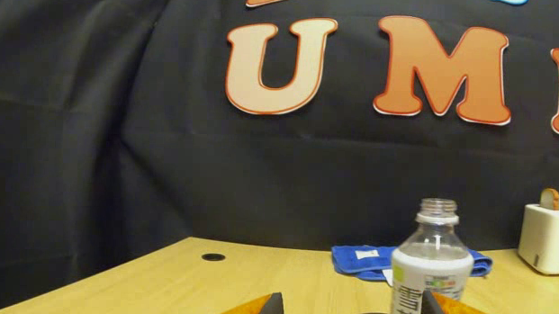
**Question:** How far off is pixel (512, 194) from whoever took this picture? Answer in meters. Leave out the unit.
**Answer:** 0.547

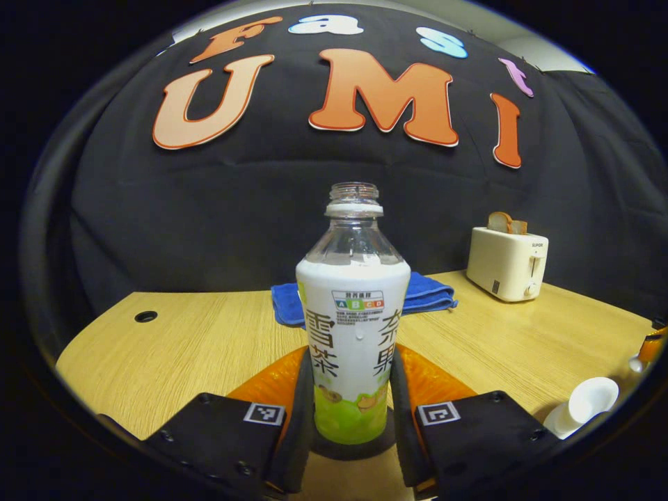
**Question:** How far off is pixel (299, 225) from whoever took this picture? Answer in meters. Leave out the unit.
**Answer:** 0.465

